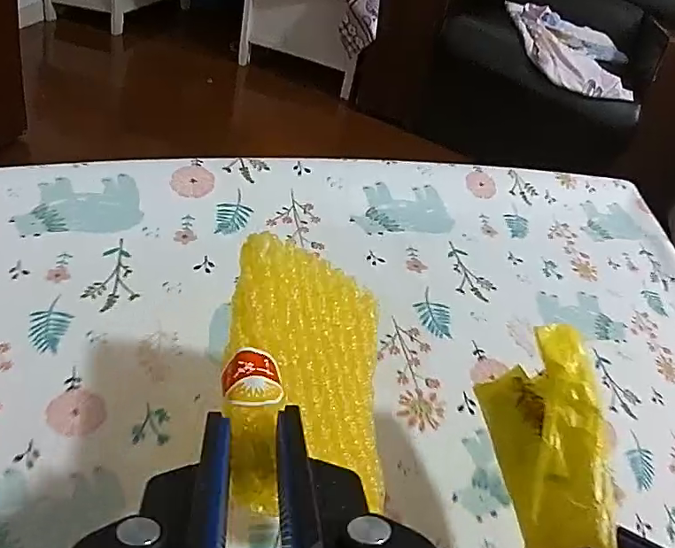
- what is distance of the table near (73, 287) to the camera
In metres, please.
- Roughly 0.223 m.
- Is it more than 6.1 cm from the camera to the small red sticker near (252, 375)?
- yep
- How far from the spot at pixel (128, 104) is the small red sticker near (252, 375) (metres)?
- It comes to 1.397 m.
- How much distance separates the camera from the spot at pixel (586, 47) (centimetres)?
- I'd say 128.1 cm.
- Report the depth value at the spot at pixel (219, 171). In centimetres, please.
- The spot at pixel (219, 171) sits about 28.9 cm away.
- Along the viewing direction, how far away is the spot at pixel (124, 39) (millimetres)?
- Estimated at 1676 mm.
